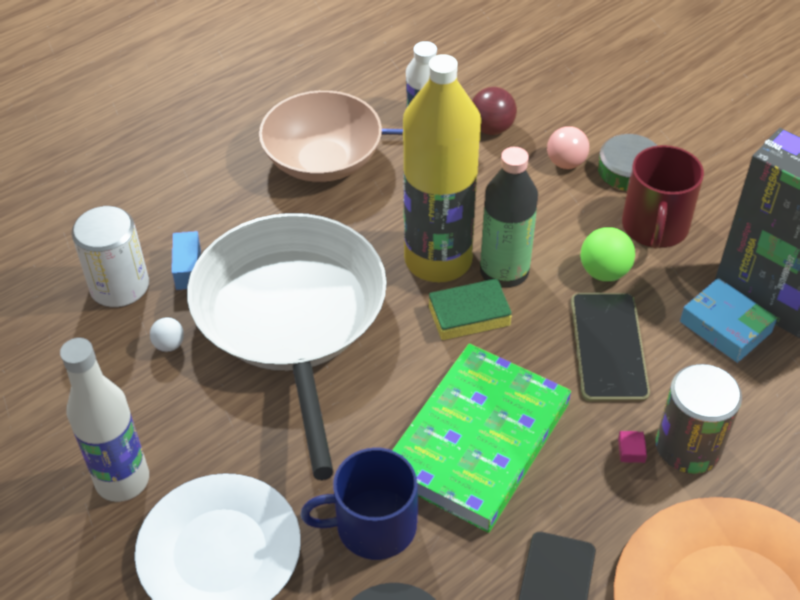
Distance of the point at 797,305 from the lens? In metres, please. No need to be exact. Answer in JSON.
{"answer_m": 1.4}
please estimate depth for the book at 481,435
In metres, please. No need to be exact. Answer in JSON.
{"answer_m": 1.3}
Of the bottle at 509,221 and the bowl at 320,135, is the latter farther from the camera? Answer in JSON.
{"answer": true}
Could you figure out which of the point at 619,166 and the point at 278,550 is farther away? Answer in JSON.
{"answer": "point at 619,166"}
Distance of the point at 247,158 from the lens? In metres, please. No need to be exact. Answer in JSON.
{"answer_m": 1.6}
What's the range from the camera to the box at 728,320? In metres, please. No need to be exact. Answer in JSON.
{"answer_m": 1.4}
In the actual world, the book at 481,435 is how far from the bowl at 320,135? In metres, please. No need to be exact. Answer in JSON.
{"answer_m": 0.6}
